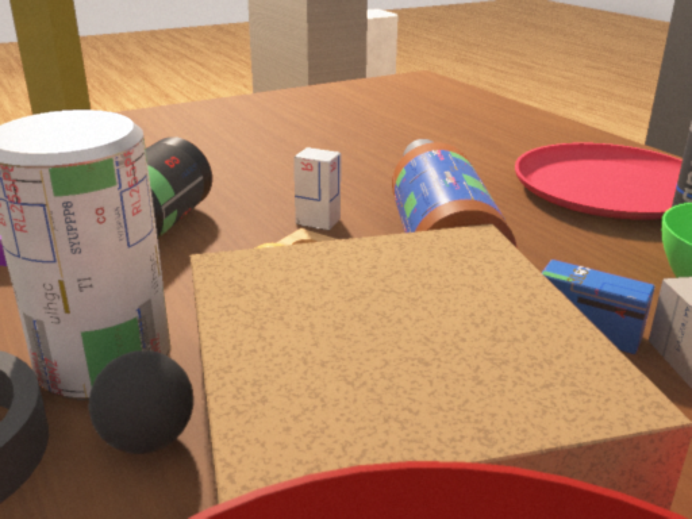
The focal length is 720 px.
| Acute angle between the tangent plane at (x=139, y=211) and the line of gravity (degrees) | 0 deg |
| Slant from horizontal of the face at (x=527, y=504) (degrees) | 89 deg |
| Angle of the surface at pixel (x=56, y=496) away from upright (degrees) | 90 deg |
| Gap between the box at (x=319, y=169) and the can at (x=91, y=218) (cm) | 15.6 cm |
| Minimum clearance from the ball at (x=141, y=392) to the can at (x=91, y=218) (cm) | 1.2 cm |
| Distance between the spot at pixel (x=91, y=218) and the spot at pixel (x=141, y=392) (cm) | 7.4 cm |
